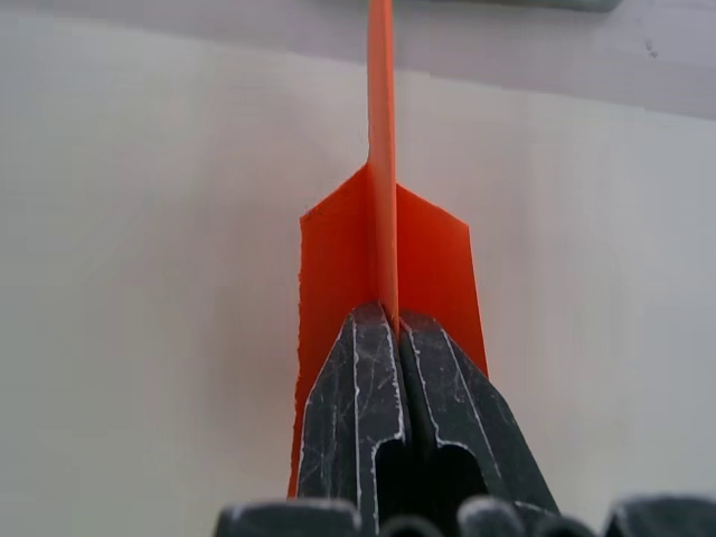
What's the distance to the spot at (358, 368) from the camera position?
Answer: Around 6.8 centimetres.
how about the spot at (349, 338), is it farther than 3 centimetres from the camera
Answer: Yes.
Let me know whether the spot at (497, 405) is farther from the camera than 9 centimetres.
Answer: No.
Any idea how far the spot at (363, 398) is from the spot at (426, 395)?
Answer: Around 0.9 centimetres.
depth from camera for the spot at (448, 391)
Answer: Around 6.5 centimetres.
